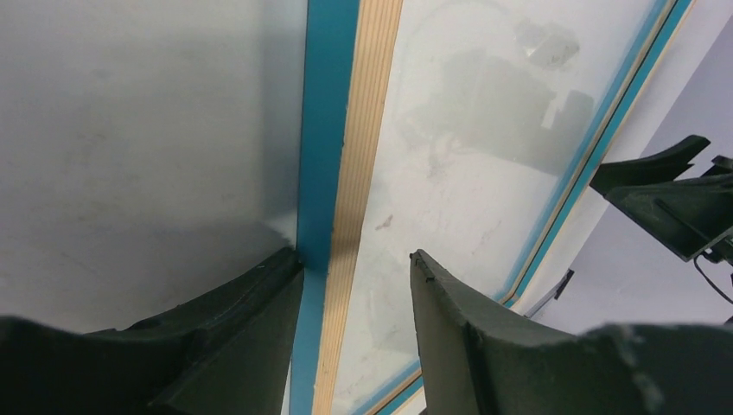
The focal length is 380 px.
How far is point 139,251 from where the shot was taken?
0.105 meters

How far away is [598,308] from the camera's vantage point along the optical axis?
835mm

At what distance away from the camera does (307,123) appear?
11.9 cm

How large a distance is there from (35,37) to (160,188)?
4.1 centimetres

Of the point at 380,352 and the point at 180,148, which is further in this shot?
the point at 380,352

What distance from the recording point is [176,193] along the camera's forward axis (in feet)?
0.338

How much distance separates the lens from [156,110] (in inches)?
3.47

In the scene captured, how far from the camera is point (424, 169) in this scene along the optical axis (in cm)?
18.5

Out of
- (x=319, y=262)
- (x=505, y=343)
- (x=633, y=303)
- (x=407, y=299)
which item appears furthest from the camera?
(x=633, y=303)

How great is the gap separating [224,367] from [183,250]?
0.054 metres

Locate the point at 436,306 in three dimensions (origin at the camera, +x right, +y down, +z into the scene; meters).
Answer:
(0.017, 0.023, 0.090)

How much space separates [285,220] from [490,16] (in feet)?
0.388

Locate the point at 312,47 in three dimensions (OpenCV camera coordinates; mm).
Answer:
(-15, -47, 106)

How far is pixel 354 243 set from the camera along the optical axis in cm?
15.6

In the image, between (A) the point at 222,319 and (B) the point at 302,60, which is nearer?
(A) the point at 222,319

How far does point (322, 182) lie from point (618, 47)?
10.99 inches

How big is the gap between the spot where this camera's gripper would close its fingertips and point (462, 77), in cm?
9.1

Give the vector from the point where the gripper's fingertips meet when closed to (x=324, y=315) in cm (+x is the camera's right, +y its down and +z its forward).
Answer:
(-1.3, 2.9, 1.7)

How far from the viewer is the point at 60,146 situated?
0.260 ft

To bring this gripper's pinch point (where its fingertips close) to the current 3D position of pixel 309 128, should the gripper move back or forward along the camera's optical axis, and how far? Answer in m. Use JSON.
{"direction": "back", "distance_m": 0.030}

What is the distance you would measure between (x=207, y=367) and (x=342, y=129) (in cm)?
7.6

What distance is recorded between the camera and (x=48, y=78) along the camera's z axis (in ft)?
0.236

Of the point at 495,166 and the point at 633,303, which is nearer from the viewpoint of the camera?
the point at 495,166

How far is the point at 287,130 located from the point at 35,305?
0.080m

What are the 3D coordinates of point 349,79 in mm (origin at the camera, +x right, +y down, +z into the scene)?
(-4, -38, 108)

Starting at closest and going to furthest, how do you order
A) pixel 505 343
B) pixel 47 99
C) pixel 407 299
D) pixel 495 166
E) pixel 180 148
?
pixel 505 343, pixel 47 99, pixel 180 148, pixel 495 166, pixel 407 299

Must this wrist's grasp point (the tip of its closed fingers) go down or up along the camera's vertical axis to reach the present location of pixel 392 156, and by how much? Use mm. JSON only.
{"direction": "up", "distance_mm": 41}
